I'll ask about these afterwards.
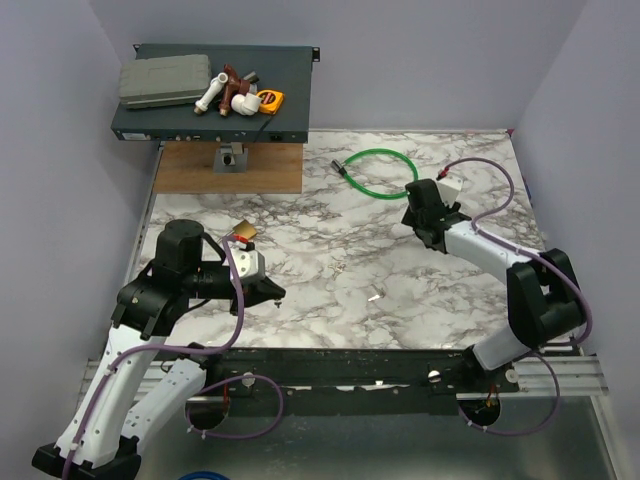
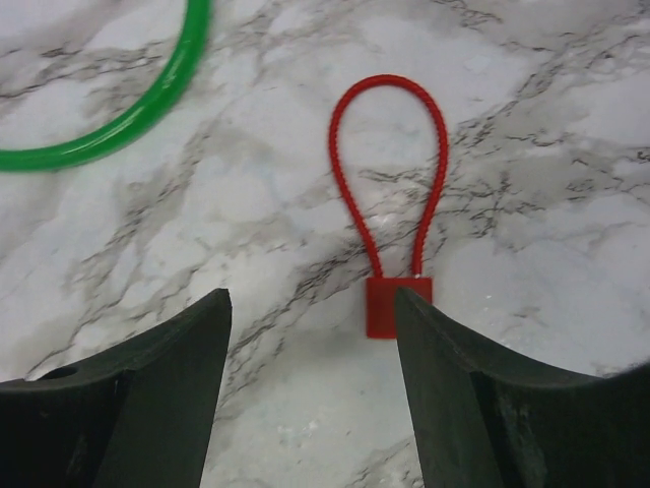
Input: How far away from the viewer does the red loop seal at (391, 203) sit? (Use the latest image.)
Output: 8.5in.
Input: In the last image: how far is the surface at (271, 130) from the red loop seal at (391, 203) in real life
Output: 3.1in.
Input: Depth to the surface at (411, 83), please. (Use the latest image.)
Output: 8.3in.
